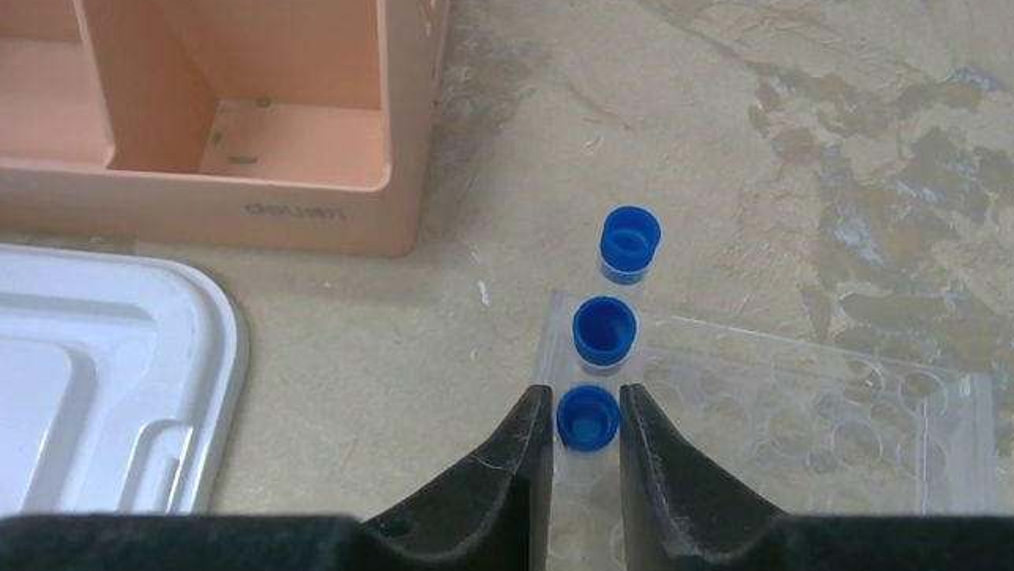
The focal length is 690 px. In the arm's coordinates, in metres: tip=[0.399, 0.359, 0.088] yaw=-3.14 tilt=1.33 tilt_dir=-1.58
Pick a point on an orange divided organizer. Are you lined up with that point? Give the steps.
Orange divided organizer: pixel (174, 87)
Going straight down, the gripper lands at: (585, 398)
Error right in the picture: about -0.137 m
Error up in the picture: about 0.118 m
Picture right, in the arm's axes = (cos(yaw), sin(yaw)) = (cos(-3.14), sin(-3.14)) = (-1.000, -0.002)
Picture up, in the arm's axes = (-sin(yaw), cos(yaw)) = (0.002, -1.000)
Move = error right * picture right + error up * picture up = -0.137 * (-1.000, -0.002) + 0.118 * (0.002, -1.000) = (0.137, -0.118) m
Goal = tip + move = (0.399, 0.359) + (0.137, -0.118) = (0.536, 0.241) m
Distance to move = sqrt(0.137^2 + (-0.118)^2) = 0.181 m
Lined up (within 0.02 m)? 0.181 >= 0.02, so no
